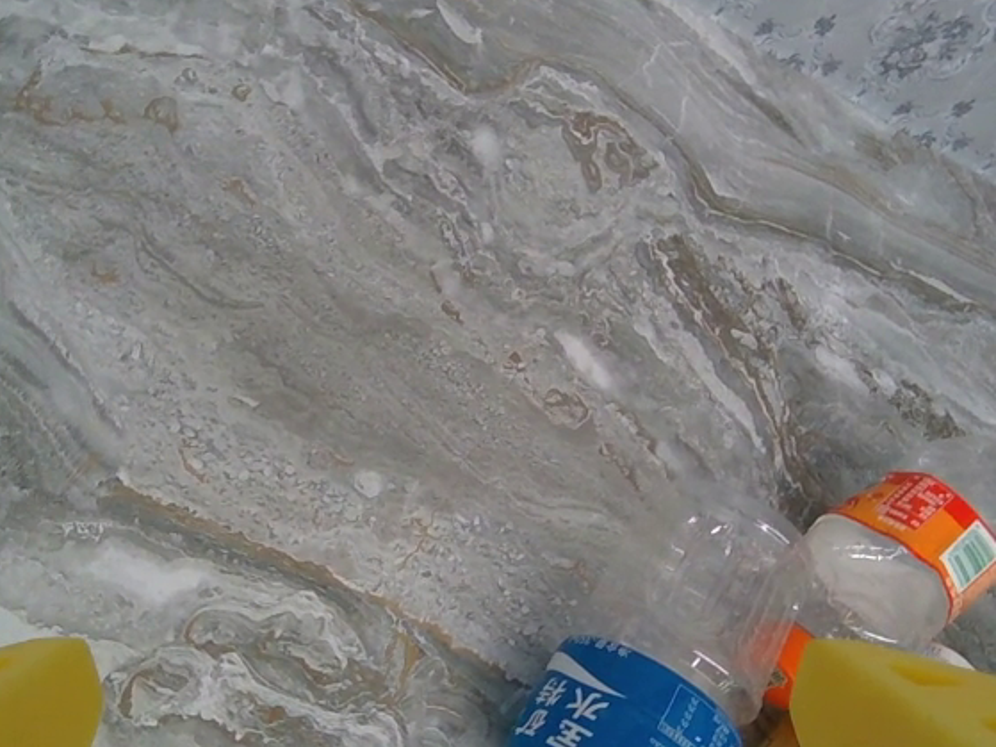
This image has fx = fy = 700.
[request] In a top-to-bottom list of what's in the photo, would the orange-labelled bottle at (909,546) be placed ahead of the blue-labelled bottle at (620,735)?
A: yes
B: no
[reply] A
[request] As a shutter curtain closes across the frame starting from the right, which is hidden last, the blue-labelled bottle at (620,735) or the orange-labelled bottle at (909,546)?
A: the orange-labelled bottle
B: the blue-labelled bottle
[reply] B
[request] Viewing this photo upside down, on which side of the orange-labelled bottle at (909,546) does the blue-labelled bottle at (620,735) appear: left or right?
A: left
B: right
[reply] B
